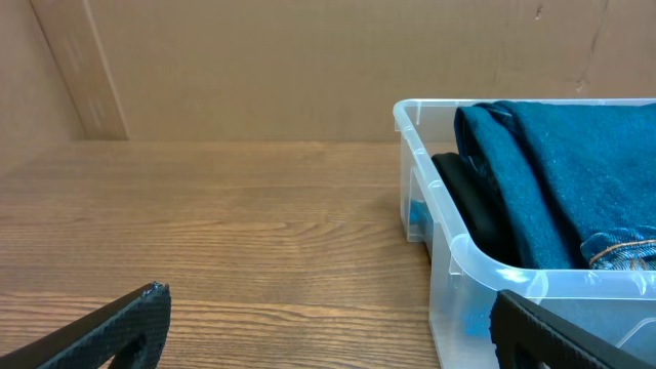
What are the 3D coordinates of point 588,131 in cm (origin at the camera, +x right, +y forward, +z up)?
(24.0, 30.5, 5.0)

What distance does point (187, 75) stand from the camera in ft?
1.90

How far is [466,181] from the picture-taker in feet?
1.01

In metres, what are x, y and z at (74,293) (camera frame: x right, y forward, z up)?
(-0.246, 0.316, -0.103)

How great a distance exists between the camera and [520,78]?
1.814 feet

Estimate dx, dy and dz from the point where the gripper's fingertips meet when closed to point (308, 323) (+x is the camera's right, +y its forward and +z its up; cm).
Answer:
(-1.8, 19.0, -8.4)

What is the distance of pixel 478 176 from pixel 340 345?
18.7 centimetres

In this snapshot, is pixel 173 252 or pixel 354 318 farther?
pixel 173 252

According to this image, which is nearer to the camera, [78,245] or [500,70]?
[78,245]

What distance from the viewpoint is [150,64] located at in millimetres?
574

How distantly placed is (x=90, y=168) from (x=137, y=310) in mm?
584

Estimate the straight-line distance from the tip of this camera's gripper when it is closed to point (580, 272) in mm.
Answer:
130

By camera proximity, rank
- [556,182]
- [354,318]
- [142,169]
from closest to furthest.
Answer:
[556,182], [354,318], [142,169]

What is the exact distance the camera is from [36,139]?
0.58 metres

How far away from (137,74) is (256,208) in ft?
1.20

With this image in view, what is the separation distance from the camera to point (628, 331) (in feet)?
0.57

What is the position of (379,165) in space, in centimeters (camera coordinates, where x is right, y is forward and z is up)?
(8.0, 53.8, 3.3)

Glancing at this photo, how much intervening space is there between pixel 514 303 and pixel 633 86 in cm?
68.5

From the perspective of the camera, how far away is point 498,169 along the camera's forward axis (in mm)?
258

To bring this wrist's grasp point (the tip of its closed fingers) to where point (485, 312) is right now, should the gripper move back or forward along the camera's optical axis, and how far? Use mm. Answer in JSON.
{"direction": "forward", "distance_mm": 95}

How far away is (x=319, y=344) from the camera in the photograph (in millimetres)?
267

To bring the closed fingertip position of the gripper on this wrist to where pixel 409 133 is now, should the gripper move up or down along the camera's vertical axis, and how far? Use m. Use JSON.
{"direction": "up", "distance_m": 0.081}

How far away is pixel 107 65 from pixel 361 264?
569 millimetres

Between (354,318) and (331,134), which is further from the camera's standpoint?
(331,134)

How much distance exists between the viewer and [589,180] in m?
0.23

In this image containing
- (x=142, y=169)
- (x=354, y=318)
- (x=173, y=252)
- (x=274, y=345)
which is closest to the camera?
(x=274, y=345)
